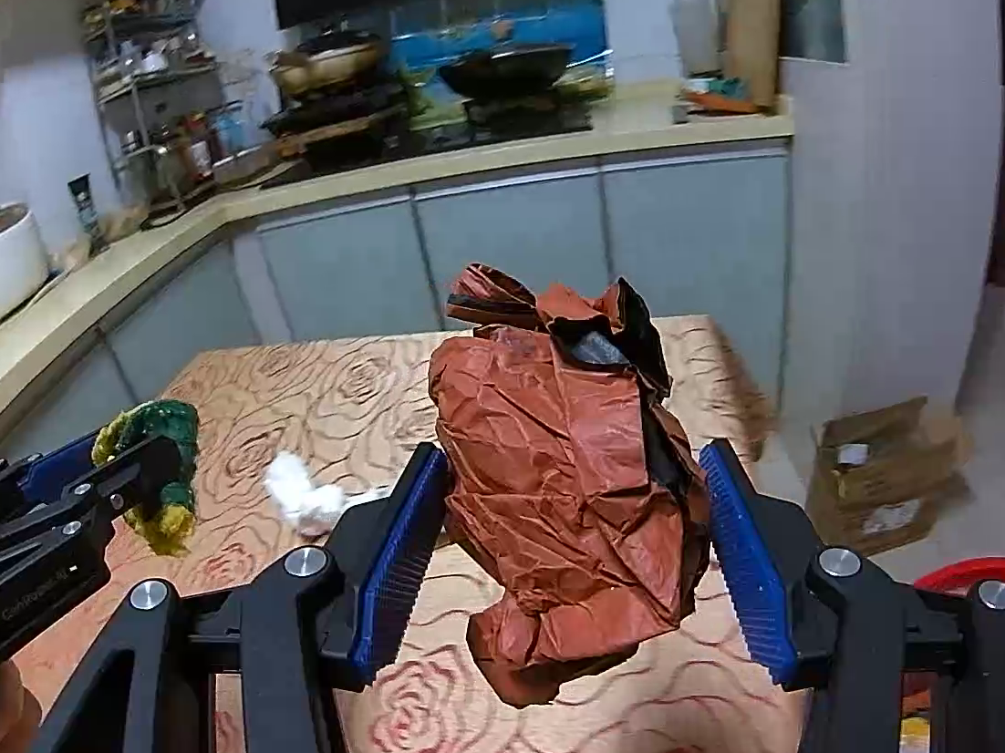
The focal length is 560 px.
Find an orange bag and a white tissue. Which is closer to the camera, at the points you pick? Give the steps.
Orange bag: at (580, 501), depth ~ 9.5 cm
White tissue: at (306, 506), depth ~ 34.0 cm
Depths: 9.5 < 34.0
Closer: orange bag
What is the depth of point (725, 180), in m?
1.046
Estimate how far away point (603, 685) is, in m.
0.244
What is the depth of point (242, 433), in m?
0.474
